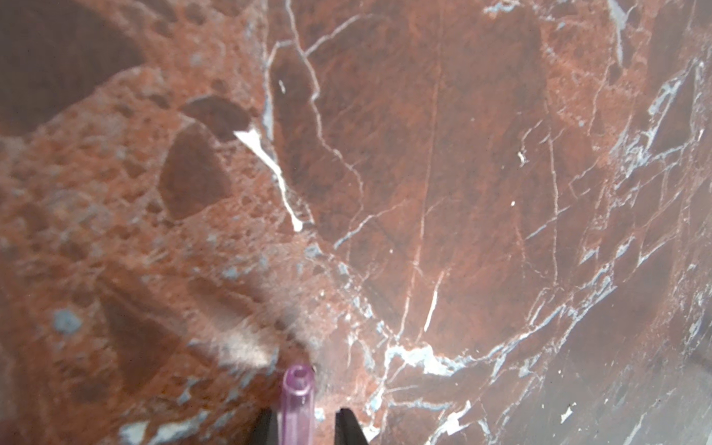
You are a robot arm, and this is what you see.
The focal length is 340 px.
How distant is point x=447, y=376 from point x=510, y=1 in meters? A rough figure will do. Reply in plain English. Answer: Point x=447, y=376 lies at a distance from point x=510, y=1 of about 0.12 m.
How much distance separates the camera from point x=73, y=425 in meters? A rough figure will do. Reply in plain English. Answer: The z-distance from the camera to point x=73, y=425 is 0.06 m.
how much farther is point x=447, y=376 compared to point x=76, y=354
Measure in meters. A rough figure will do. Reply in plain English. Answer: Seen from the camera, point x=447, y=376 lies further off than point x=76, y=354 by about 0.08 m.
